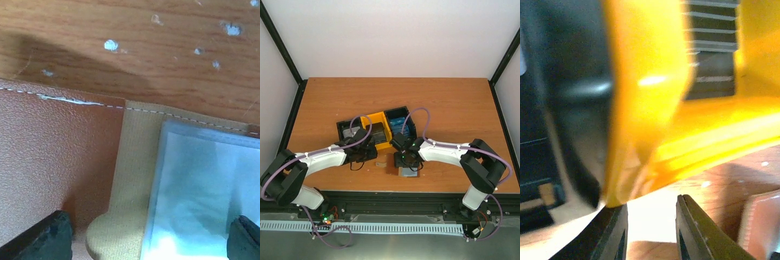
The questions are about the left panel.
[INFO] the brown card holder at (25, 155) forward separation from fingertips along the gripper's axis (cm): 1.5
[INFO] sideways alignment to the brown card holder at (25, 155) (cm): 4.8 to the left
